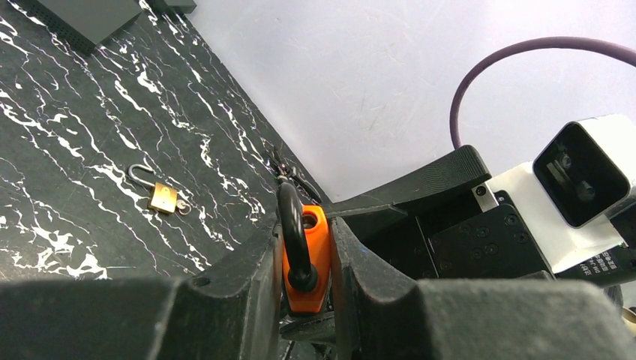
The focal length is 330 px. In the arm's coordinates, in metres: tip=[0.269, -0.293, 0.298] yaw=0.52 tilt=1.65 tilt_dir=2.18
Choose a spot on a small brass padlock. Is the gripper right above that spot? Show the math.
Small brass padlock: at (161, 196)
Where the gripper would land: below the picture
Offset right in the picture ≈ 0.012 m
Offset up in the picture ≈ 0.195 m
Picture right, in the arm's axes = (cos(yaw), sin(yaw)) = (cos(0.52), sin(0.52)) = (0.868, 0.497)
Picture up, in the arm's axes = (-sin(yaw), cos(yaw)) = (-0.497, 0.868)
Move = offset right × picture right + offset up × picture up = 0.012 × (0.868, 0.497) + 0.195 × (-0.497, 0.868) = (-0.086, 0.175) m
Target = tip + move = (0.269, -0.293) + (-0.086, 0.175) = (0.183, -0.118) m
Distance to move = √((-0.086)² + 0.175²) = 0.195 m
Lined up (within 0.02 m)? 0.195 ≥ 0.02, so no
